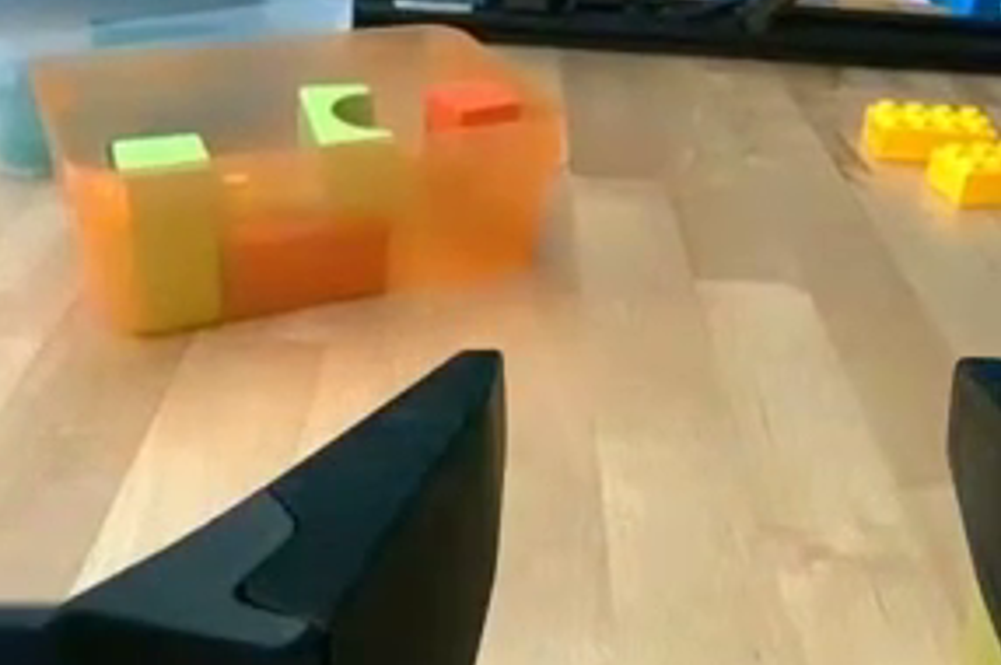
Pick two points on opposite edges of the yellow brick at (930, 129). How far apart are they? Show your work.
Real size ≈ 7.0 cm
Opposite edges: (862, 129), (992, 129)
Size in pixels = 992 − 862 = 130 px
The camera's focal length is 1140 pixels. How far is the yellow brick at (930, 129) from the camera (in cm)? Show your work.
Distance = focal length × real size ÷ size in pixels = 1140 × 7.0 ÷ 130 = 61.4 cm
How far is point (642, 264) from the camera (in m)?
0.48
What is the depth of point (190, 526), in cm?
31.8
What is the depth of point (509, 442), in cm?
36.5
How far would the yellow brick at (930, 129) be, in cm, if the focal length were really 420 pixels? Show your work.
Distance = focal length × real size ÷ size in pixels = 420 × 7.0 ÷ 130 = 22.6 cm
